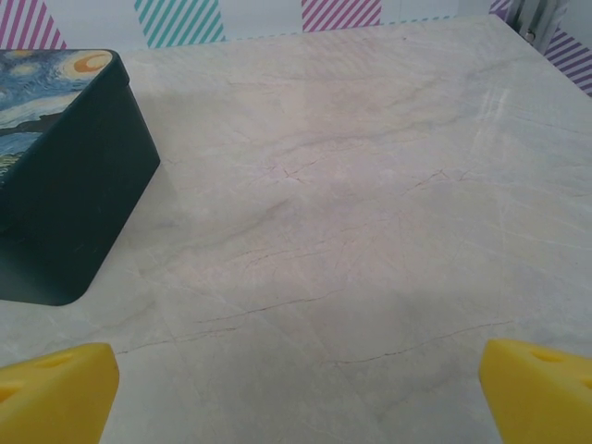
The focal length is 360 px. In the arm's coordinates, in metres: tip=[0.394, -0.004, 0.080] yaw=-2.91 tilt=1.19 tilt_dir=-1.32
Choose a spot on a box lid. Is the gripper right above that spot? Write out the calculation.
Box lid: at (46, 85)
Going straight down, the gripper lands at: (306, 428)
Error right in the image ≈ -0.128 m
Error up in the image ≈ 0.141 m
Image right, in the arm's axes = (cos(yaw), sin(yaw)) = (cos(-2.91), sin(-2.91)) = (-0.973, -0.230)
Image up, in the arm's axes = (-sin(yaw), cos(yaw)) = (0.230, -0.973)
Move = error right × image right + error up × image up = -0.128 × (-0.973, -0.230) + 0.141 × (0.230, -0.973) = (0.157, -0.108) m
Goal = tip + move = (0.394, -0.004) + (0.157, -0.108) = (0.551, -0.112) m
Length of the move = √(0.157² + (-0.108)²) = 0.191 m
Lined up (within 0.02 m)? 0.191 ≥ 0.02, so no
